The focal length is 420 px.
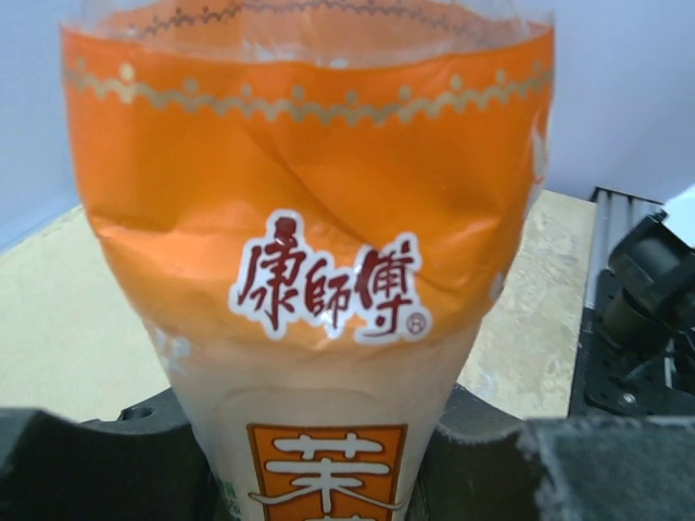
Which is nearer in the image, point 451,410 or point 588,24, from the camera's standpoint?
point 451,410

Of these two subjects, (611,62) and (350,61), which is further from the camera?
(611,62)

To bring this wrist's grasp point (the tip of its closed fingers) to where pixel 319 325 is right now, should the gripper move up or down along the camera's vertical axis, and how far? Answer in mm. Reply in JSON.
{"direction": "up", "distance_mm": 17}

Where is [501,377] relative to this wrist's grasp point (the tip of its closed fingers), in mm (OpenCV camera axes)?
(159, 92, 285)

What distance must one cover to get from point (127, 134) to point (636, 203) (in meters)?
0.757

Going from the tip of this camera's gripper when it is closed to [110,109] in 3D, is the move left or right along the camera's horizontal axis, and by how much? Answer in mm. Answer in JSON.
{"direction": "left", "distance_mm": 18}

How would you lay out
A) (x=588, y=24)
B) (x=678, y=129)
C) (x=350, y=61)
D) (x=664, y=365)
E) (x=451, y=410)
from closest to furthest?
(x=350, y=61)
(x=451, y=410)
(x=664, y=365)
(x=588, y=24)
(x=678, y=129)

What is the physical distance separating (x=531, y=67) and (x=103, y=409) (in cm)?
47.0

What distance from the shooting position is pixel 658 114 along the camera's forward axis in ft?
1.869

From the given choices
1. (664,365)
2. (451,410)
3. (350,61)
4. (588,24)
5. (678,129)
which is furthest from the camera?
(678,129)

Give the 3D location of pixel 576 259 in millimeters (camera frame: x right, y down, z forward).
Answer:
(294, -5, 558)

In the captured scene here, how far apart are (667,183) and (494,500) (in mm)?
746

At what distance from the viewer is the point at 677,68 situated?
1.741 ft

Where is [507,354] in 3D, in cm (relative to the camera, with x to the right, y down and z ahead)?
(16.4, 9.7, 45.3)

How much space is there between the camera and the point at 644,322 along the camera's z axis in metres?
0.409

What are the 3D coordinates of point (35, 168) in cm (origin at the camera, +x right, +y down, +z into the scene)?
(-45.5, -13.6, 59.6)

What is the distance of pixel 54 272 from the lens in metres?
0.530

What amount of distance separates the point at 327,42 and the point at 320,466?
0.054 metres

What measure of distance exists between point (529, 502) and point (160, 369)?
0.464 meters

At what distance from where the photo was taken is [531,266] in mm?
549

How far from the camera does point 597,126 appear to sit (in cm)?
61.0

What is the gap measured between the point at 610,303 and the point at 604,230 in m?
0.188

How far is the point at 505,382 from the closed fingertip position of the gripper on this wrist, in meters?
0.337

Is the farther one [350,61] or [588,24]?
[588,24]

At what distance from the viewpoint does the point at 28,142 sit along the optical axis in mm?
579

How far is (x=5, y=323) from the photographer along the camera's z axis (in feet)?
1.552

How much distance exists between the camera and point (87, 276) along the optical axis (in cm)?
52.7
